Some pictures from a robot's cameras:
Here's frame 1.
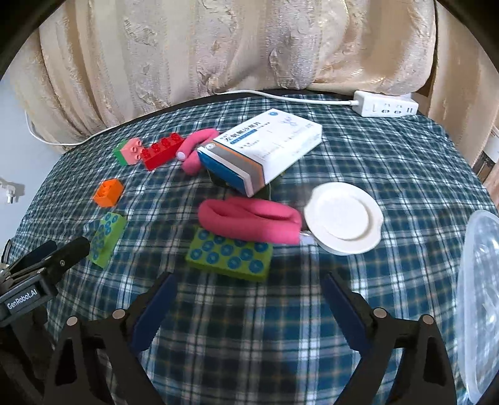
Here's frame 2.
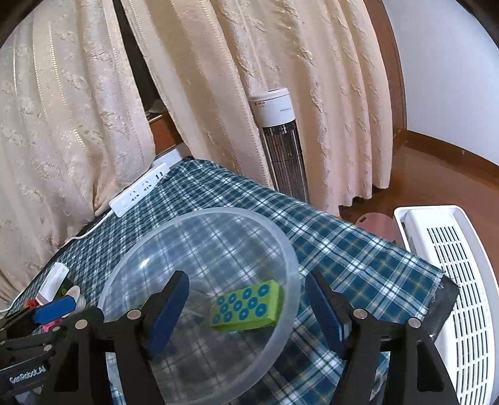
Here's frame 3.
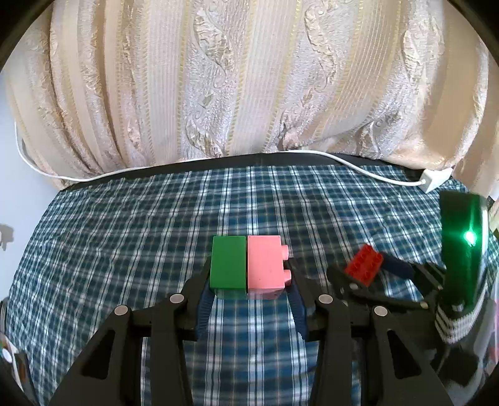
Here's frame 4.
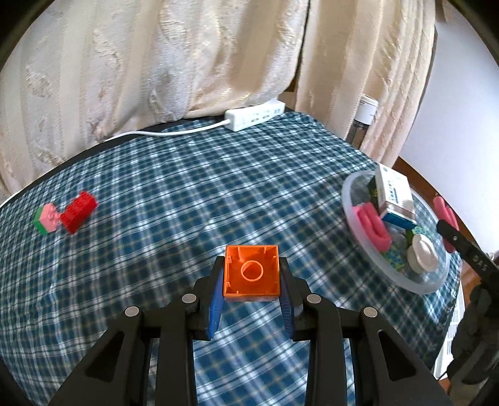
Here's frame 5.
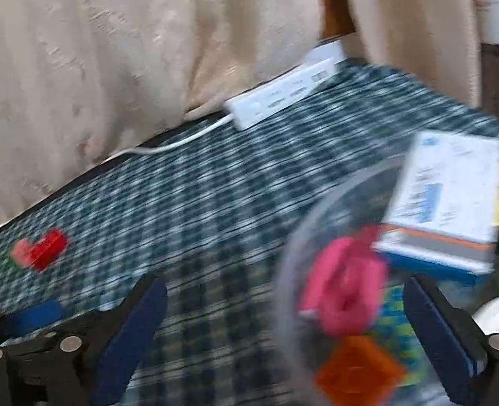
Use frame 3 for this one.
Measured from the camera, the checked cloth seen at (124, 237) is 23.6 centimetres away.
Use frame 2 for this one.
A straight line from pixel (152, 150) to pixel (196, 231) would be 30.8 centimetres long.
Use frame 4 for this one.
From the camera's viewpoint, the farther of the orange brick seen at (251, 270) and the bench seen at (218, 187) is the bench.
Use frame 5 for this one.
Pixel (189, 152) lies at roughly 46.0 centimetres from the camera.
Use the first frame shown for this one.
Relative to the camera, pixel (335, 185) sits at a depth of 14.8 centimetres.
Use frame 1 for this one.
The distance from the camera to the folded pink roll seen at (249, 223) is 12.9 centimetres.
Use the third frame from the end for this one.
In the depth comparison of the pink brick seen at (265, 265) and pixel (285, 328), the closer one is the pink brick seen at (265, 265).
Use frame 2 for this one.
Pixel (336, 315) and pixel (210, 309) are 13.4 centimetres apart.
